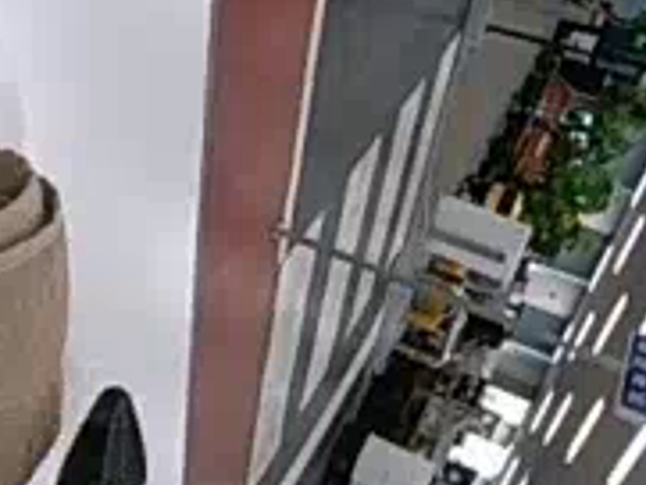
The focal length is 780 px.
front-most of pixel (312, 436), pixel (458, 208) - pixel (312, 436)
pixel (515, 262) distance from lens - 26.3 feet
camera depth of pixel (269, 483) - 19.8 feet
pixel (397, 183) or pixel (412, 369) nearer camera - pixel (397, 183)
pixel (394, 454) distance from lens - 28.6 feet
